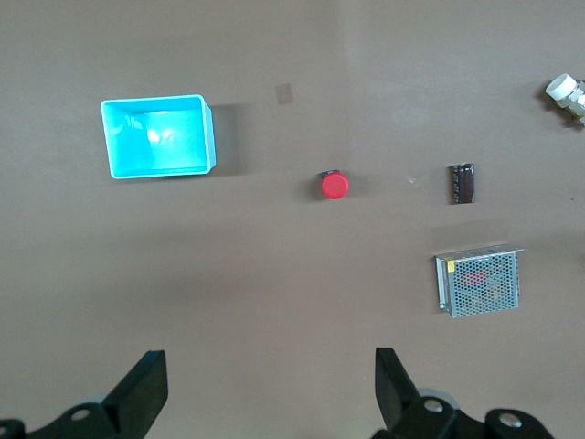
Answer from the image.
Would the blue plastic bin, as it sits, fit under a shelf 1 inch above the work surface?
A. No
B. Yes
A.
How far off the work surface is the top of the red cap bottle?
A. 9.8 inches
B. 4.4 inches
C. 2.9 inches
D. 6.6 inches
C.
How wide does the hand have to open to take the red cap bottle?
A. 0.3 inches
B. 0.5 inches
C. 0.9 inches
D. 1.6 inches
D.
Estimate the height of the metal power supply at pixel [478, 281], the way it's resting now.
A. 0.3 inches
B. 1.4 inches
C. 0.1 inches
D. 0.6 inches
B.
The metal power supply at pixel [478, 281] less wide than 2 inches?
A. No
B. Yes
A.
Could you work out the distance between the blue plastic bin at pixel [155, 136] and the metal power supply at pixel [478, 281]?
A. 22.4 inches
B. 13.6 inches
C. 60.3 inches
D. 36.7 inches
A.
